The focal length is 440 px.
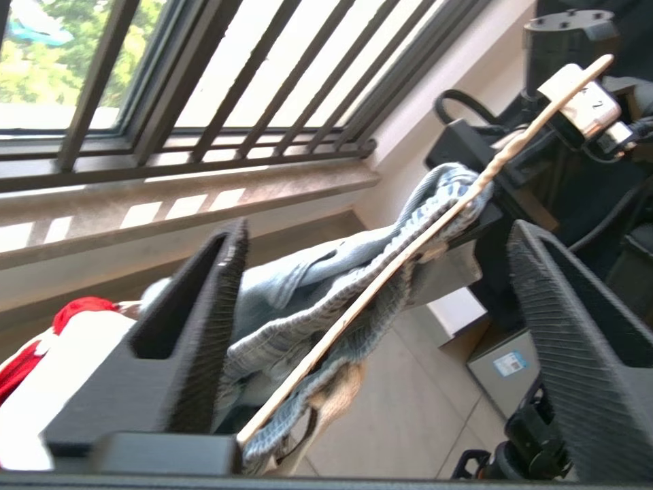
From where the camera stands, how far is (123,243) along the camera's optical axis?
843 millimetres

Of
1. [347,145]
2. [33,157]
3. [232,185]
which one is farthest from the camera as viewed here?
[347,145]

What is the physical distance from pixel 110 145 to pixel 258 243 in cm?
61.1

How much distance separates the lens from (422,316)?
1646mm

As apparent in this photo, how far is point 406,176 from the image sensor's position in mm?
1459

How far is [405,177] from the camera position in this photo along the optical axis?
1461mm

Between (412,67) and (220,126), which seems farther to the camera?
(412,67)

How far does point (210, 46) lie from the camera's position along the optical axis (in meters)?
0.703

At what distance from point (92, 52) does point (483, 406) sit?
1531 mm

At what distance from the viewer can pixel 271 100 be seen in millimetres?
933

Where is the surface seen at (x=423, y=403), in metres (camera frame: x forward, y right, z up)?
(1.373, 0.305, -0.497)

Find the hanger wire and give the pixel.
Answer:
(383, 275)

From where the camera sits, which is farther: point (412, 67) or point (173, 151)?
point (412, 67)

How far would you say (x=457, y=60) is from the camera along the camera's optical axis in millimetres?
1203

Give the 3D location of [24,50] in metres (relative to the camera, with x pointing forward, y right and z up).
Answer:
(0.554, -0.370, 0.239)

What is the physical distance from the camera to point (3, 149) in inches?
25.32

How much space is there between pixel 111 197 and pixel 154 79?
21.8cm

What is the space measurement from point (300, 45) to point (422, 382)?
1067 millimetres
